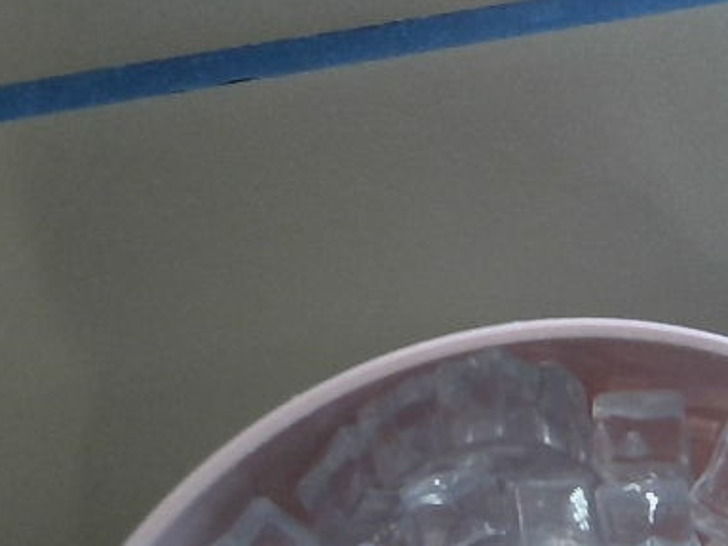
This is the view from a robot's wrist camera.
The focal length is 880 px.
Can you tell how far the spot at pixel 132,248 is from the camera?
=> 25.6 cm
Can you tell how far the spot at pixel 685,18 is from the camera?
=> 24.9 cm
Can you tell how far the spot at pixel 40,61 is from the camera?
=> 25.5 cm
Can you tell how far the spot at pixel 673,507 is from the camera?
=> 19.9 cm
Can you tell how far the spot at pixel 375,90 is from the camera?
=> 25.3 cm
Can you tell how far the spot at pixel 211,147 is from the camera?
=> 25.4 cm
